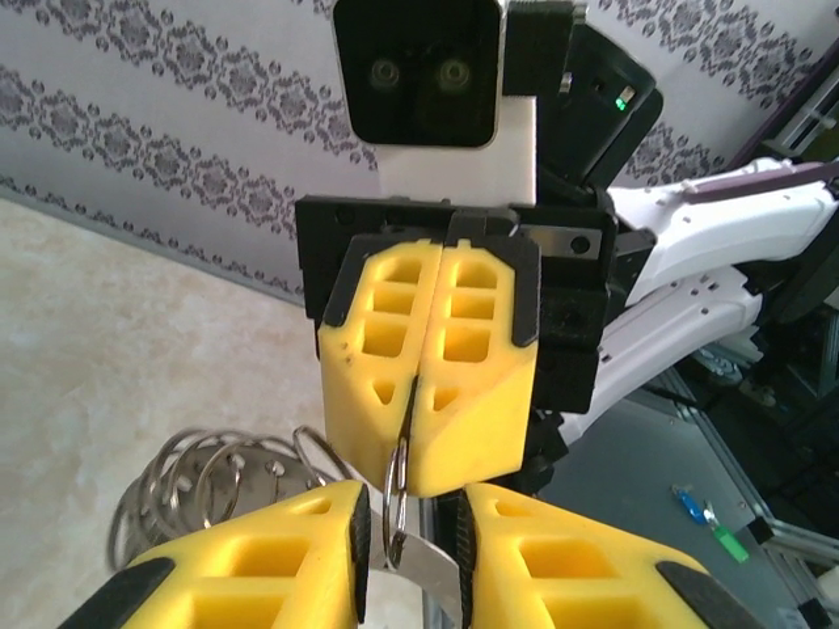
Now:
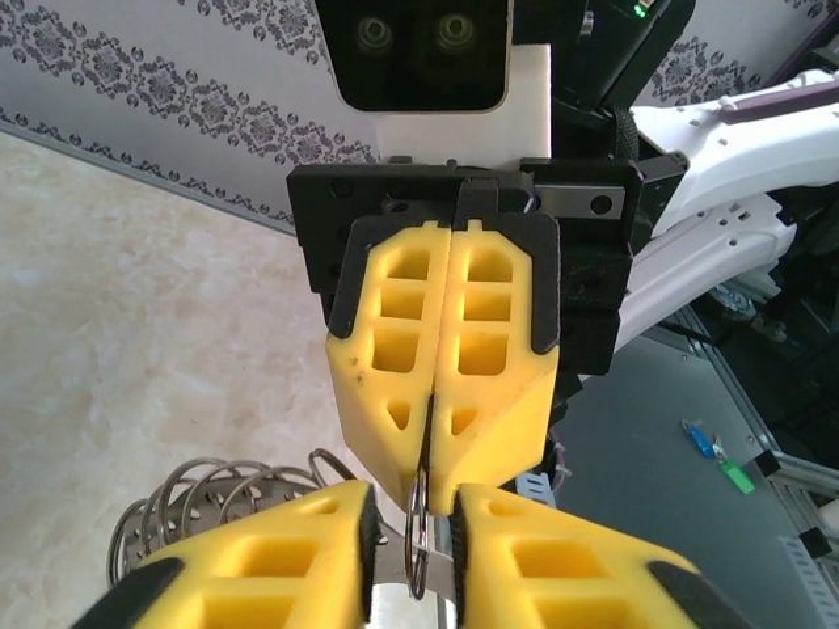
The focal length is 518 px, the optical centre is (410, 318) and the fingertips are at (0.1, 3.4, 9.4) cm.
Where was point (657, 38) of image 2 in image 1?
[632, 130]
